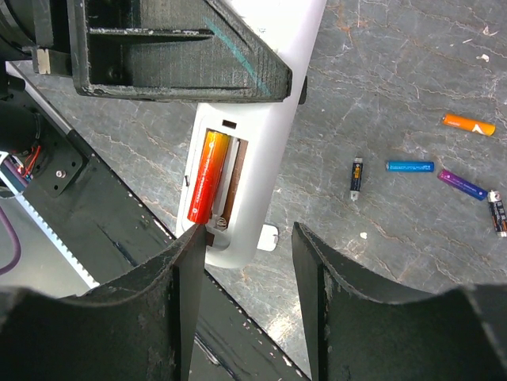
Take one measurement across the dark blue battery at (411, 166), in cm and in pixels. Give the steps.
Actual size ≈ 4.3 cm
Endpoints: (386, 166), (433, 166)
Size in the image = 433 − 386 = 47 px
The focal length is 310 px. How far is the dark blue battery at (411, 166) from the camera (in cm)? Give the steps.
Distance = focal length × actual size ÷ size in the image = 310 × 4.3 ÷ 47 = 28.4 cm
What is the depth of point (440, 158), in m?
0.299
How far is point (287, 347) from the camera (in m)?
0.333
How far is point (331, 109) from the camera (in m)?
0.324
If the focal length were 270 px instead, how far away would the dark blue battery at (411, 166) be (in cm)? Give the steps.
Distance = focal length × actual size ÷ size in the image = 270 × 4.3 ÷ 47 = 24.7 cm
